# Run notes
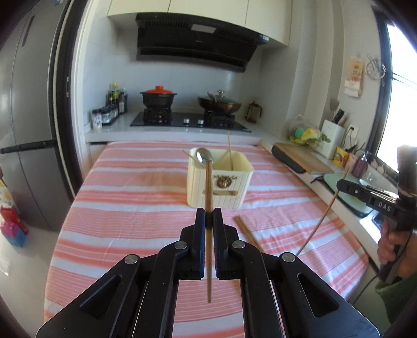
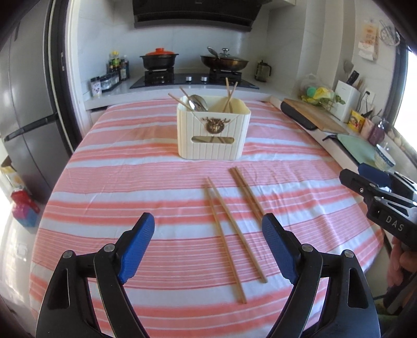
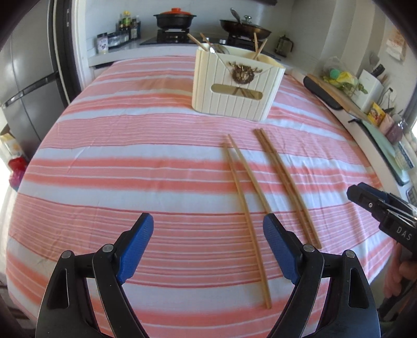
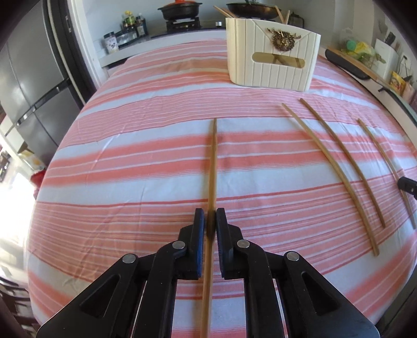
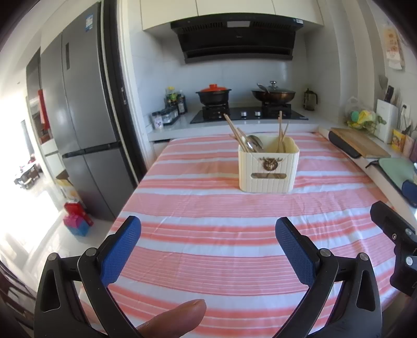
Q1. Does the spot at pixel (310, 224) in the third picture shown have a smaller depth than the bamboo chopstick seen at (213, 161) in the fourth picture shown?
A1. No

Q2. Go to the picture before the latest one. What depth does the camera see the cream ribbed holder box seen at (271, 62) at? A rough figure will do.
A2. Approximately 202 millimetres

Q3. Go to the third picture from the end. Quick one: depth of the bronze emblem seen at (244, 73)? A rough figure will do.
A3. Approximately 226 millimetres

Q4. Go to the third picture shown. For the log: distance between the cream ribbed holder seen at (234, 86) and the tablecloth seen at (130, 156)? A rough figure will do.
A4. Approximately 206 millimetres

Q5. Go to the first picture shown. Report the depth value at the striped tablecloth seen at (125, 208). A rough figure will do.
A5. Approximately 375 millimetres

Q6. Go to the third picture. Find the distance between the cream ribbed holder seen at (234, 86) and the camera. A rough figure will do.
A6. Approximately 249 millimetres

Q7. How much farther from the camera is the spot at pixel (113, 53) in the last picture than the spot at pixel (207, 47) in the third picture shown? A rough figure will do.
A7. 301 millimetres

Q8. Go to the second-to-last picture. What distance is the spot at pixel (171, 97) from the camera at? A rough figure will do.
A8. Approximately 235 millimetres

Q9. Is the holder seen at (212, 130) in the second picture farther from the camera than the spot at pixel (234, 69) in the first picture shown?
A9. No

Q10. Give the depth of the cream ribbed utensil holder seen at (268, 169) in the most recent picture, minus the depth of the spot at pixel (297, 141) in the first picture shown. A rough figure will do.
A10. -576 millimetres

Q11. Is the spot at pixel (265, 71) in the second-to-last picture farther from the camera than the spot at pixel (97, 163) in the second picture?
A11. No

